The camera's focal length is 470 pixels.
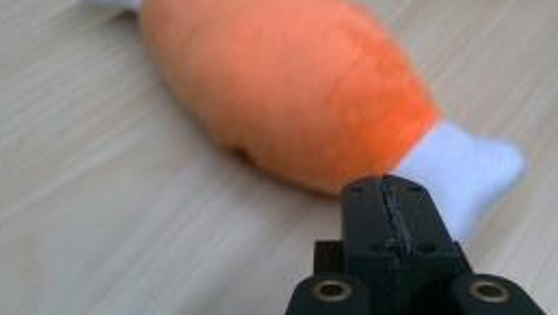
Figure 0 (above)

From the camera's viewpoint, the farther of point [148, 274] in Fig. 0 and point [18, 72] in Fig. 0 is point [18, 72] in Fig. 0.
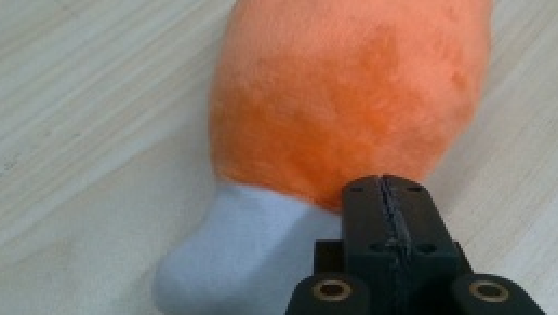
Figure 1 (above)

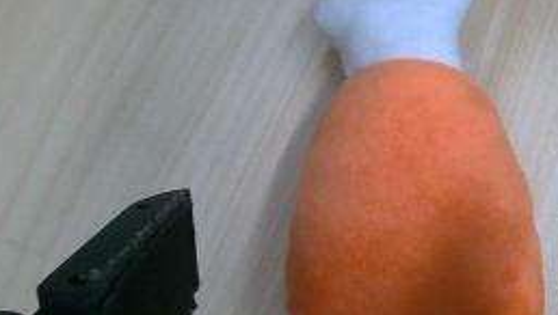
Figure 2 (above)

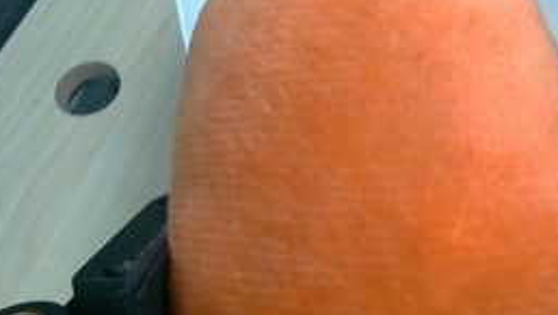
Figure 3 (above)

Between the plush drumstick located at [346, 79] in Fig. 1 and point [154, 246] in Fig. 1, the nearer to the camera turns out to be the plush drumstick located at [346, 79] in Fig. 1.
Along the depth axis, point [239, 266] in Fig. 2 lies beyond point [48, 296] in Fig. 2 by 104 mm.
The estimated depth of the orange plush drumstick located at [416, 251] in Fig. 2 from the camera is 117 mm.
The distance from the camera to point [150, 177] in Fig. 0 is 184 mm.
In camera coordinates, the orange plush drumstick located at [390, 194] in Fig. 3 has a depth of 59 mm.
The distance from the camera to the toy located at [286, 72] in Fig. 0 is 152 mm.
